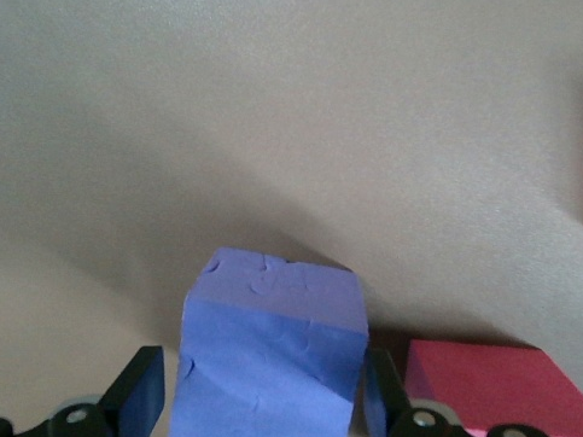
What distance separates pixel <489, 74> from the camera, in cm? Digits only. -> 18.3
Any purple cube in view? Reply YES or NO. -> YES
